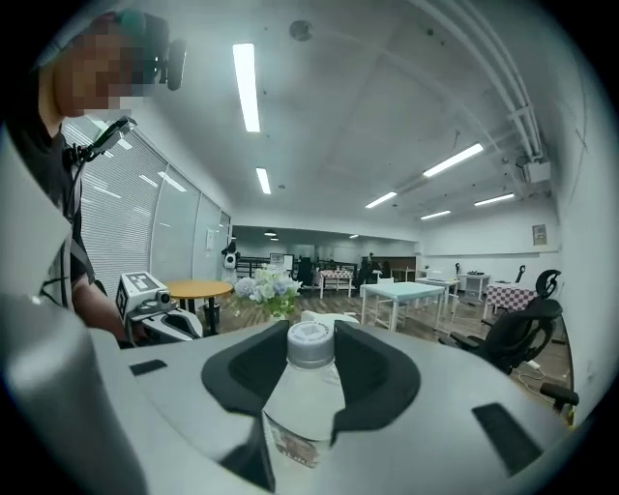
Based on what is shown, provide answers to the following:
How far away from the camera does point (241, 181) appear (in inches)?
174.43

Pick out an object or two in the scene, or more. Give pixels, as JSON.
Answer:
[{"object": "bottle", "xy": [302, 400]}]

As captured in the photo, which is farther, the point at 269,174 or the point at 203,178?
the point at 269,174

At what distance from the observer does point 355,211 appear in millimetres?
5597

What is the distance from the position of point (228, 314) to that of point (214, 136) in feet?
12.313

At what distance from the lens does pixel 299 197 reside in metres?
5.010

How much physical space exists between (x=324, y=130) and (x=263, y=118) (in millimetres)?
1214

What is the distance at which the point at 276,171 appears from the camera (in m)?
4.036

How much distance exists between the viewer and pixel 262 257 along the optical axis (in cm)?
549.8

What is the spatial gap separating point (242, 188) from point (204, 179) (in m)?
2.151

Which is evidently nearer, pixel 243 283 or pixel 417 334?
pixel 243 283

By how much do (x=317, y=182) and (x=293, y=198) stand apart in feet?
3.344

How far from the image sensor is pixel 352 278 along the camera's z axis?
4.670 m

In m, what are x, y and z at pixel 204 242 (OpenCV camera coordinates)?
(-2.391, -0.139, 2.881)

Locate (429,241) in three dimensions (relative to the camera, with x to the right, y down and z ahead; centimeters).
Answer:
(504.6, -30.3, 520.2)

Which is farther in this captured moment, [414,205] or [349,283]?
[414,205]

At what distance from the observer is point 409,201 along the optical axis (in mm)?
4893

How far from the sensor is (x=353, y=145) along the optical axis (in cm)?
283.1
